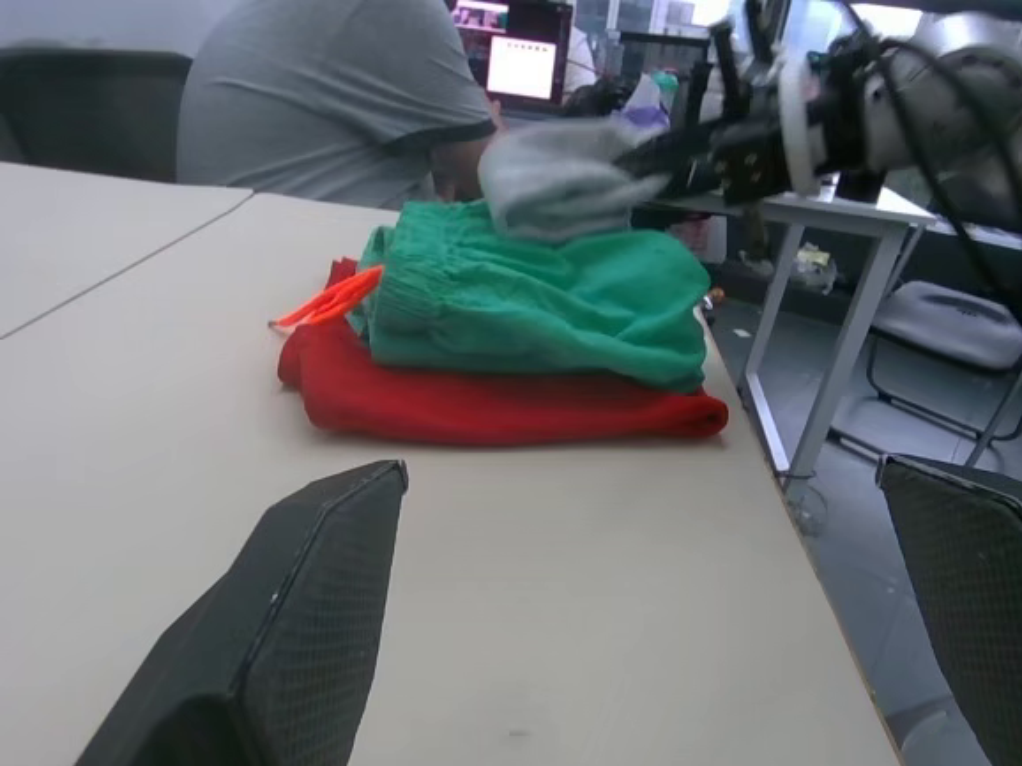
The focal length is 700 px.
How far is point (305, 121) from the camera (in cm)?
86.1
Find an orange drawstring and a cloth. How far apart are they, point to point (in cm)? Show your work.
Orange drawstring: at (347, 292), depth: about 35.6 cm
Cloth: at (469, 299), depth: about 33.4 cm
Gap in the image plane: about 6.6 cm
Depth gap = 35.6 - 33.4 = 2.2 cm
Distance = sqrt(gap in the image plane^2 + depth gap^2) = sqrt(6.6^2 + 2.2^2) = 7.0 cm
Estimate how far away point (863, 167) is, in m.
0.362
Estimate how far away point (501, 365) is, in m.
0.352
